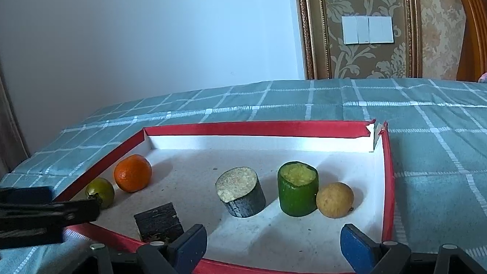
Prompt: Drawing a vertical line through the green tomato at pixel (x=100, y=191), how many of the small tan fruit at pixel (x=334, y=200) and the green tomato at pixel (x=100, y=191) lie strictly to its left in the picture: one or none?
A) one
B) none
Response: B

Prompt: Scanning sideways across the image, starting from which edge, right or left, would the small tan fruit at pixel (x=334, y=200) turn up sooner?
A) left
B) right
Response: B

